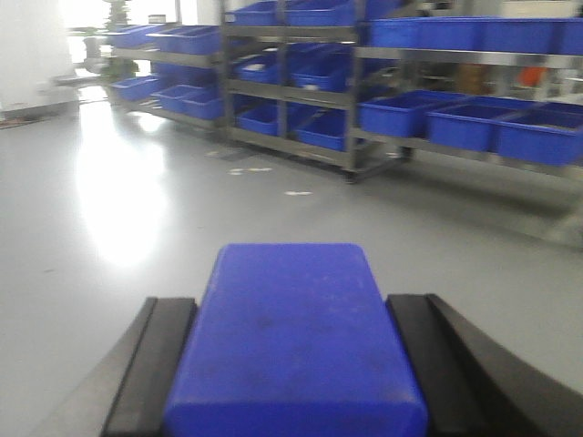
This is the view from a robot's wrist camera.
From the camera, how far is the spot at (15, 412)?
About 1.3 metres.
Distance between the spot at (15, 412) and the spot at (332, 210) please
About 1.6 metres.
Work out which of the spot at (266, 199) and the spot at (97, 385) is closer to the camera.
The spot at (97, 385).
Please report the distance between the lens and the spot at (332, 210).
About 2.4 metres.
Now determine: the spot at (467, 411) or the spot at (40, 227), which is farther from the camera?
The spot at (40, 227).
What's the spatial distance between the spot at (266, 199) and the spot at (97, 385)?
About 2.5 metres.
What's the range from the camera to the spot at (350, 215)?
About 2.4 metres.
